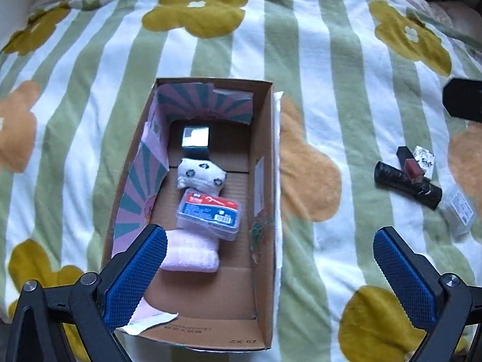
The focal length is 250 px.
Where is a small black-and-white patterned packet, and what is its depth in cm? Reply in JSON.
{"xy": [423, 157], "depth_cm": 40.5}
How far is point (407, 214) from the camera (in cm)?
37.1
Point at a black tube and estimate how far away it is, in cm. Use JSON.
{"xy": [407, 185], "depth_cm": 37.9}
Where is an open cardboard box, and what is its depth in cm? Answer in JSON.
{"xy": [264, 192], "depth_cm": 26.9}
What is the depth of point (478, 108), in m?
0.086
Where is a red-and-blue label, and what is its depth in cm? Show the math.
Position in the image: (208, 215)
Endpoints: (183, 203), (236, 216)
Span in pixels = √((236 − 183)² + (216 − 203)²) = 55 px
Real span ≈ 6.9 cm
Depth = focal length × real span / span in pixels = 250 × 6.9 / 55 = 31.4 cm
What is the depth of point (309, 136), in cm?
41.5
